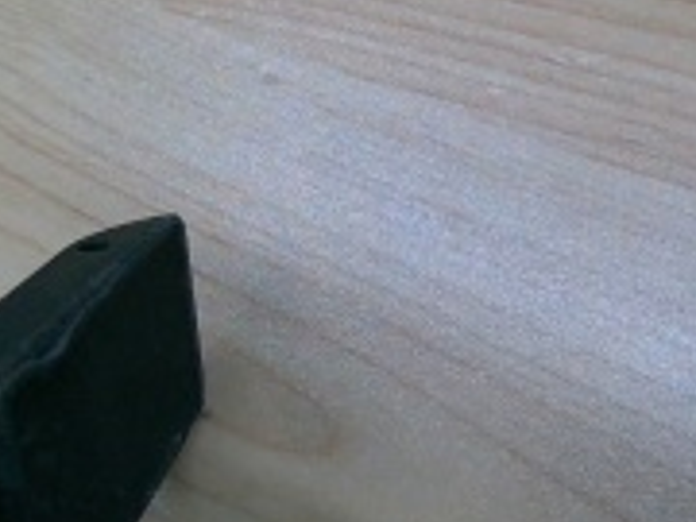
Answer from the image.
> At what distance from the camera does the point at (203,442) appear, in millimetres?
103 mm
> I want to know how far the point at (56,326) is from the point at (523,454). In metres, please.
0.053 m
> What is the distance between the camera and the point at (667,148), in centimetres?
11.1 cm
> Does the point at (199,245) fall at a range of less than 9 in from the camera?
Yes
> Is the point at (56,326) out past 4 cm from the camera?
Yes
